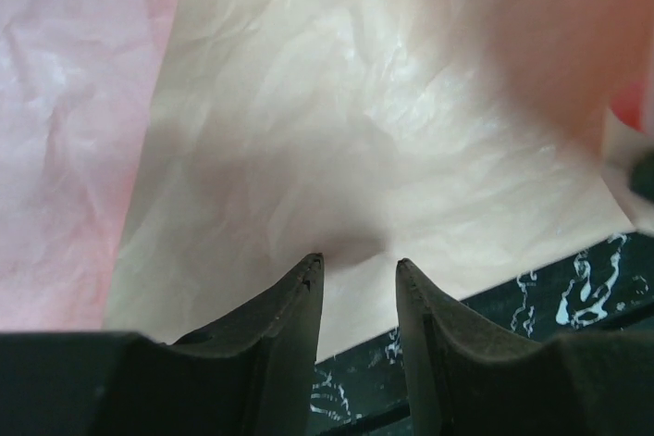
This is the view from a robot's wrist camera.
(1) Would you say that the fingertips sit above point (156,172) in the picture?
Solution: no
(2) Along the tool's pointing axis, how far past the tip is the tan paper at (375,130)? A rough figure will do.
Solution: 1 inch
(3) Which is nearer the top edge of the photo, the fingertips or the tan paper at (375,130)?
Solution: the tan paper at (375,130)
